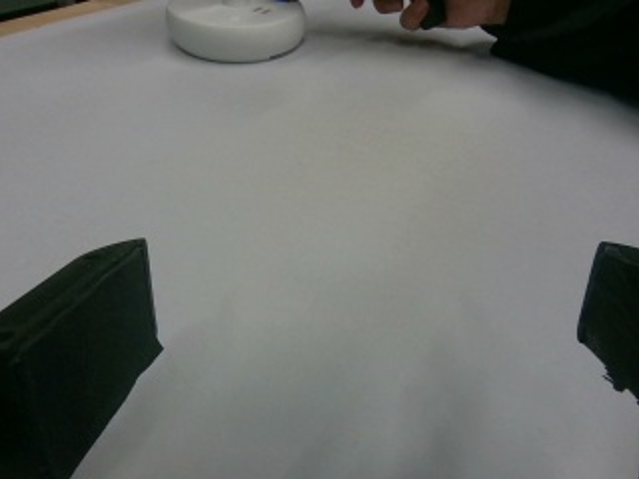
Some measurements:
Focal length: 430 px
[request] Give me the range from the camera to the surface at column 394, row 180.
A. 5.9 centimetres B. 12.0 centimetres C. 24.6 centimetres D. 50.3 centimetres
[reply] C.
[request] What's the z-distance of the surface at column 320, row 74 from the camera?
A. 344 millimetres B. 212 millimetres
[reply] A.
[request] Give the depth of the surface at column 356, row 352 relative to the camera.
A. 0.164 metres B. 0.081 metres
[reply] A.
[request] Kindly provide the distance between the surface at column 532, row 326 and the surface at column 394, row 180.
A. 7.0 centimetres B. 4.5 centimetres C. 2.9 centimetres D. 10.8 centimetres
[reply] D.
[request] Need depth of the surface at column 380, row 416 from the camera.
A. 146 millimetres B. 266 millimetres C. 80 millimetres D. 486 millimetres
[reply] A.
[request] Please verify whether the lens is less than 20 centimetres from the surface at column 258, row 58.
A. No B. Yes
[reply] A.
